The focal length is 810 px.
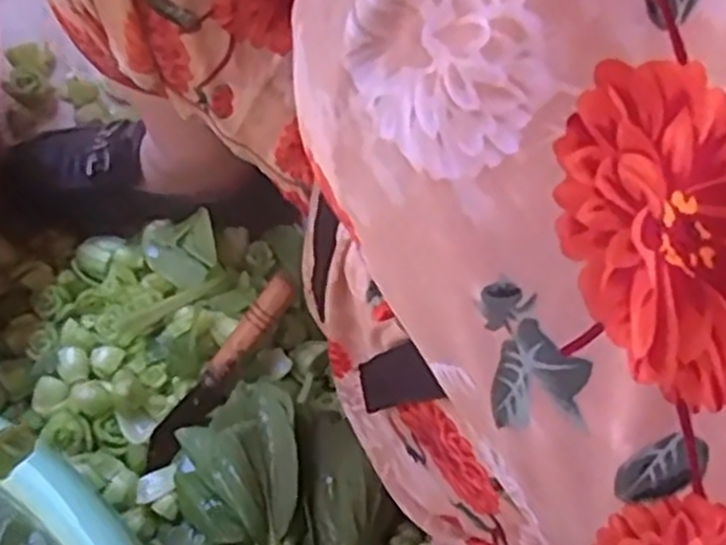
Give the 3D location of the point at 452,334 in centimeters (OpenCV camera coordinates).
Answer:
(2.6, 1.8, 23.2)

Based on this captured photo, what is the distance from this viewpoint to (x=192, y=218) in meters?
0.71

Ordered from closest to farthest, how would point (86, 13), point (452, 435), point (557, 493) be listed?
point (557, 493)
point (452, 435)
point (86, 13)

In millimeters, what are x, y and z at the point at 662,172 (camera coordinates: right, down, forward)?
(67, -22, 179)

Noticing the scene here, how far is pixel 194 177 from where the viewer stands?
2.321ft

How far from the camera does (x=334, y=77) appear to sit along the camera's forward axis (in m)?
0.23

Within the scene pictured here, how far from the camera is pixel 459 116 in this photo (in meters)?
0.20

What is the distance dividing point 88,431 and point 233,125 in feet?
1.13

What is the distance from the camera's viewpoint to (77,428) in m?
0.66

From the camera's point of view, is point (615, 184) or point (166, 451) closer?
point (615, 184)

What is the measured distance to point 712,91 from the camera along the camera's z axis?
0.540ft

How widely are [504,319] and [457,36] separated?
0.07 metres

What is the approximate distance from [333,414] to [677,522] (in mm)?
469

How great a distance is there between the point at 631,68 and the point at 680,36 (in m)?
0.01

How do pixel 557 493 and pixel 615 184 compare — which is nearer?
pixel 615 184

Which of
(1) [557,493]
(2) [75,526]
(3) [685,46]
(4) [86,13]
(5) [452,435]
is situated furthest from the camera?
(2) [75,526]

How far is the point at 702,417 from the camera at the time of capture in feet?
0.61

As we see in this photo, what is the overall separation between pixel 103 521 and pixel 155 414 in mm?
90

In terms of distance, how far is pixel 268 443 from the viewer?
24.55 inches

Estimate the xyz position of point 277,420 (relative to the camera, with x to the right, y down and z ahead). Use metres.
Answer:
(-0.065, 0.112, 0.616)

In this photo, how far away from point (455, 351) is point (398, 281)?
2.8cm

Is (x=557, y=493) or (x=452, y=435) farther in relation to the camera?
(x=452, y=435)

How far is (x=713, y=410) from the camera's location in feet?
0.60
